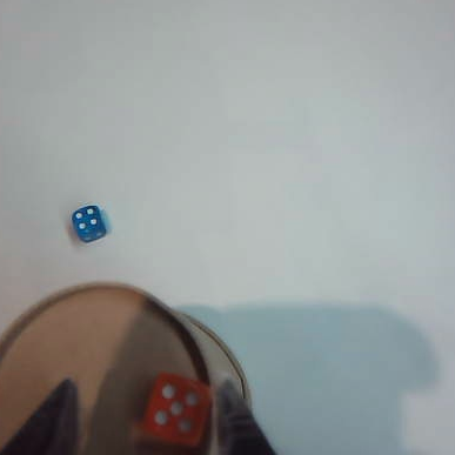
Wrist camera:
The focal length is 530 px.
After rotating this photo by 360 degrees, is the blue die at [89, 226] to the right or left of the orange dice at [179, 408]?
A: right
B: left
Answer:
B
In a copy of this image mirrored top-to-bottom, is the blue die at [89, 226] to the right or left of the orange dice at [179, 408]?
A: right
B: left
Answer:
B
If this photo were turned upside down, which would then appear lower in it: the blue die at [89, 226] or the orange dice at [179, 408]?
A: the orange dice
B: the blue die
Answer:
B
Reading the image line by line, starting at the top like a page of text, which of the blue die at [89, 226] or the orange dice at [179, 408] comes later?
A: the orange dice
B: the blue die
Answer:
A
